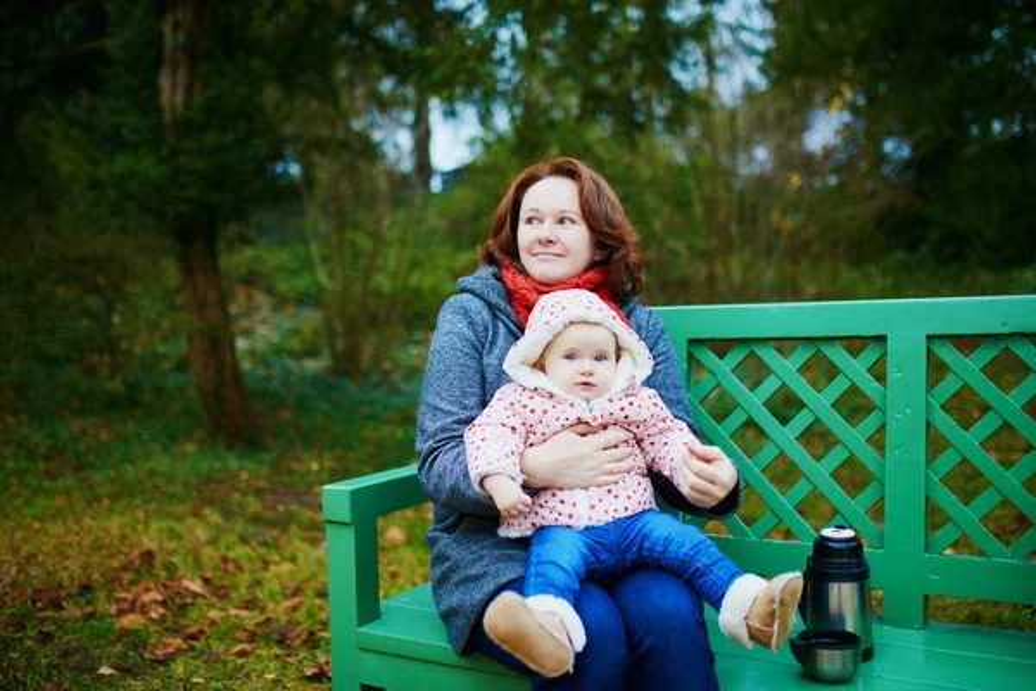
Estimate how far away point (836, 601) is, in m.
2.256
